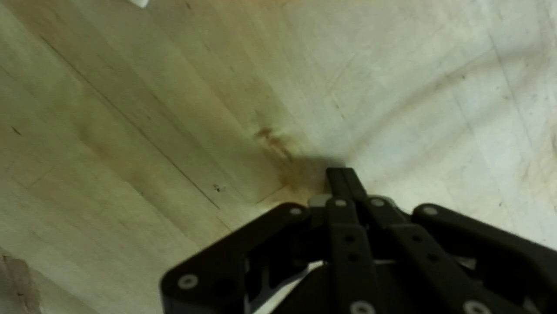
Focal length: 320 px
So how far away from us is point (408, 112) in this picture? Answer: 6.2 in
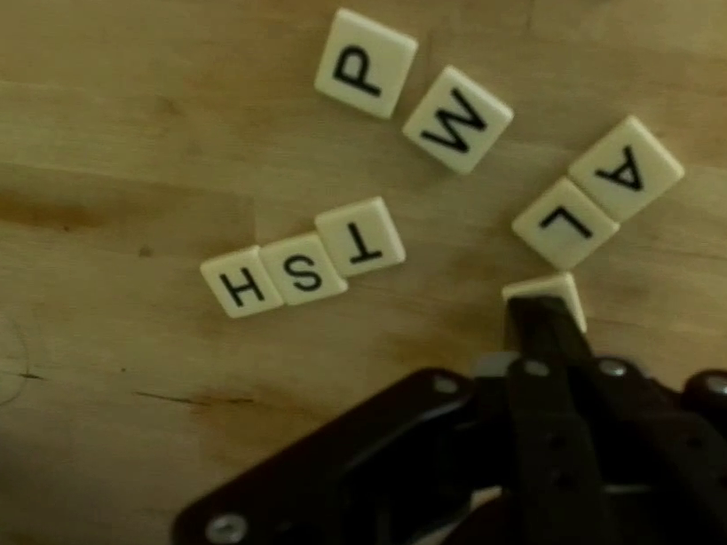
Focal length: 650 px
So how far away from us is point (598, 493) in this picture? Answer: 3.3 in
